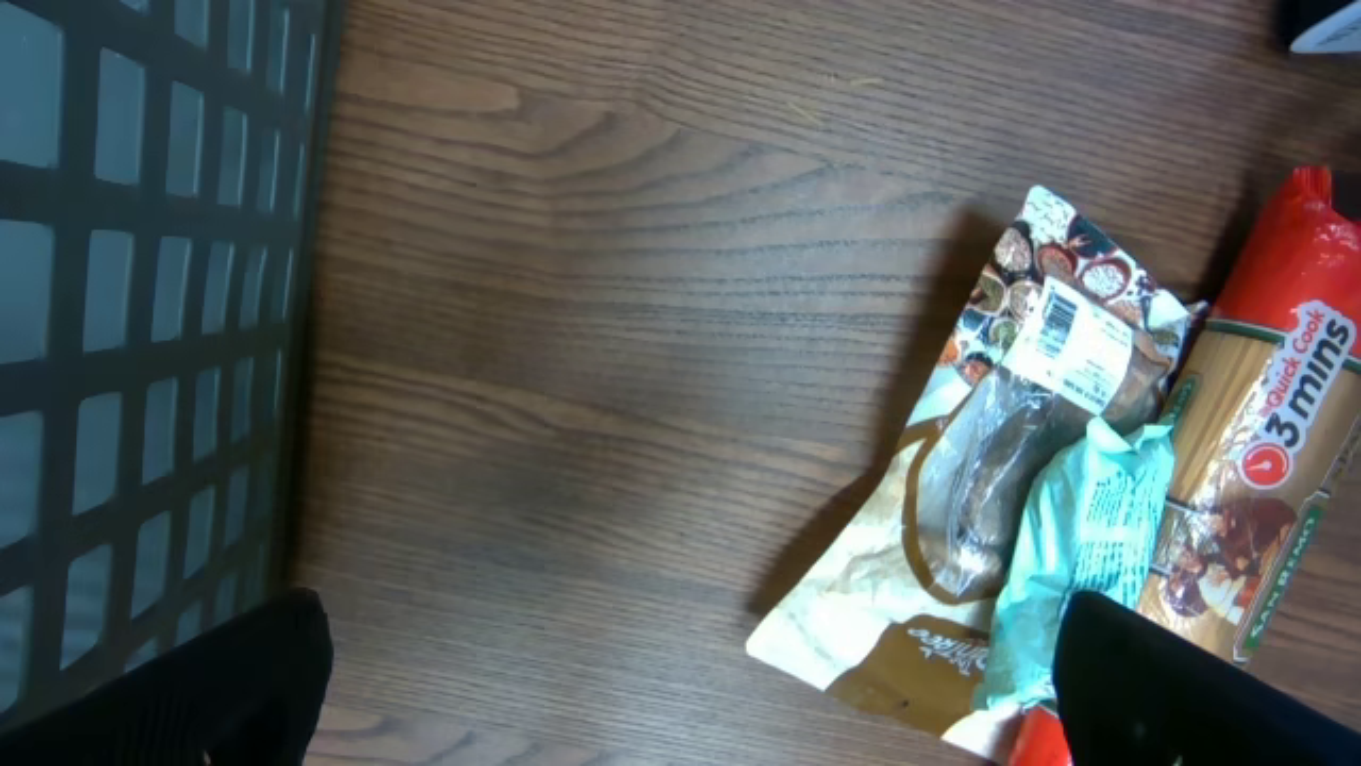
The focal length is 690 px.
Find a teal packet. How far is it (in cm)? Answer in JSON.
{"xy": [1098, 490], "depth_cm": 26.2}
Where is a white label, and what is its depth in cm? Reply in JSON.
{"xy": [1070, 350], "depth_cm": 26.8}
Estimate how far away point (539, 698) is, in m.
0.320
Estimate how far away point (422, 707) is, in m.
0.318
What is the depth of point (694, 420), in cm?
30.6
